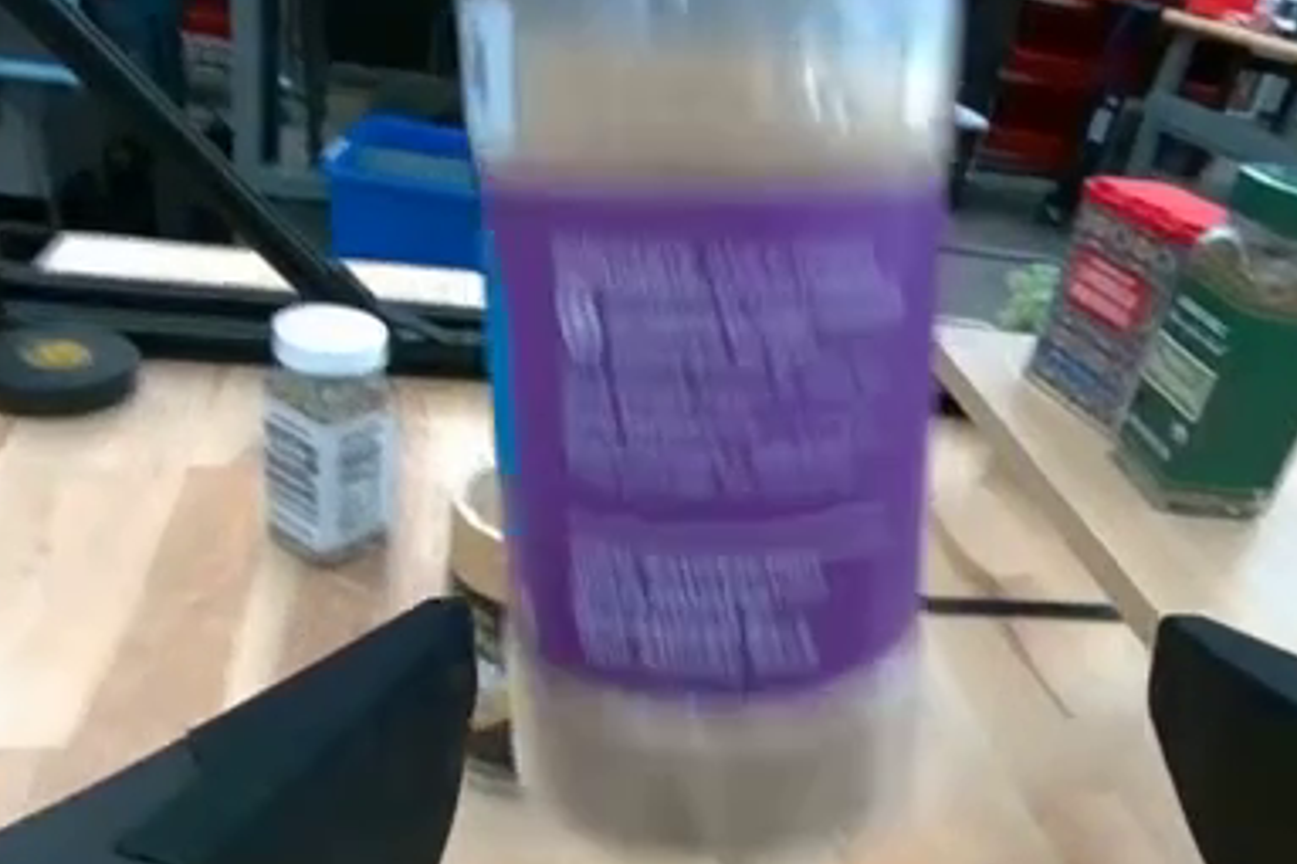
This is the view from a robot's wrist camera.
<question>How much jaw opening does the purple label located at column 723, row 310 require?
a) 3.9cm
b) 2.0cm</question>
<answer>a</answer>
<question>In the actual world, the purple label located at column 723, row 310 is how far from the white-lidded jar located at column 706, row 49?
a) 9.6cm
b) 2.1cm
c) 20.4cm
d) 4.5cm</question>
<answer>b</answer>
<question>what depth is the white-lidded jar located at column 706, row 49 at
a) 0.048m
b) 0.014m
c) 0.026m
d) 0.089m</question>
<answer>d</answer>
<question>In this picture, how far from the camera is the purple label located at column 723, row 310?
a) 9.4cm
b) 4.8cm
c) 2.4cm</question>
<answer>a</answer>
